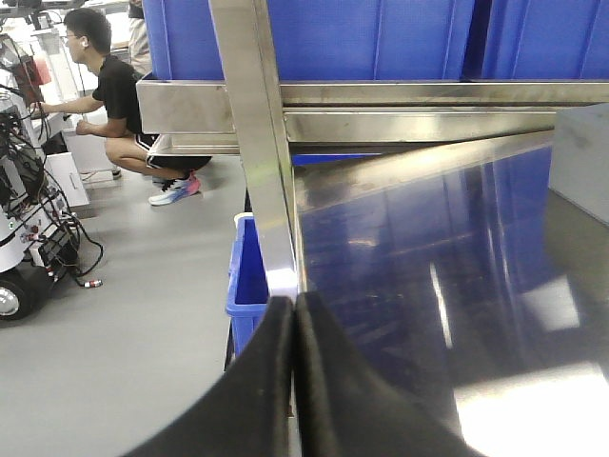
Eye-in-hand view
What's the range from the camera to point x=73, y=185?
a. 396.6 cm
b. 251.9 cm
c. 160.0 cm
b. 251.9 cm
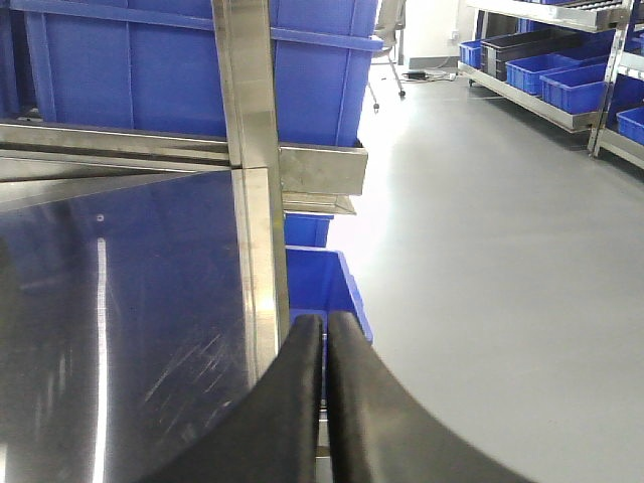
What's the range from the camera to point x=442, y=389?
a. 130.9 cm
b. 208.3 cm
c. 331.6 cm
a. 130.9 cm
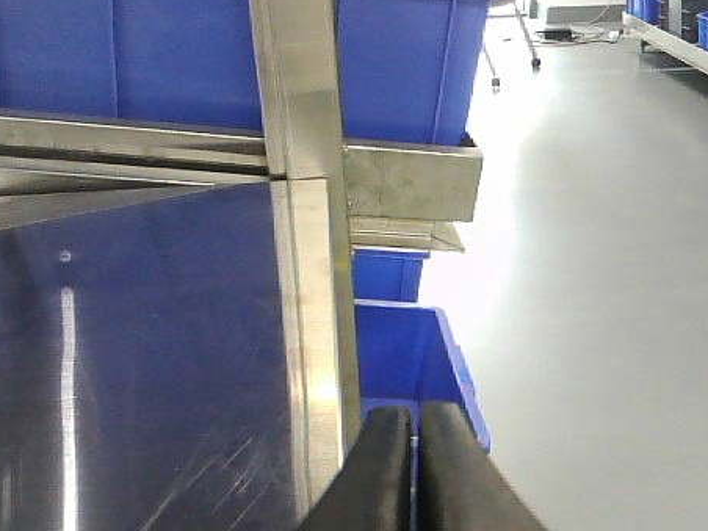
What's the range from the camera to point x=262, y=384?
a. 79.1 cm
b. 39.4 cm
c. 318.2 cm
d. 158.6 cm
b. 39.4 cm
